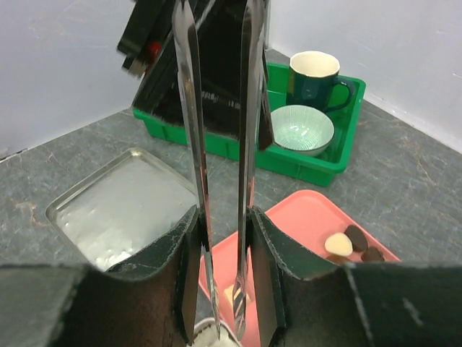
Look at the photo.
Is it the bowl @ column 302, row 129 or the tray @ column 318, row 170 that is farther from the gripper's fingertips?

bowl

where is the bowl @ column 302, row 129 relative to the dark mug @ column 325, row 68 in camera left/right, up/down, forward/back terms? I need it in cm. Use signs: + is right and up and forward.

-4.1, -10.6, 0.0

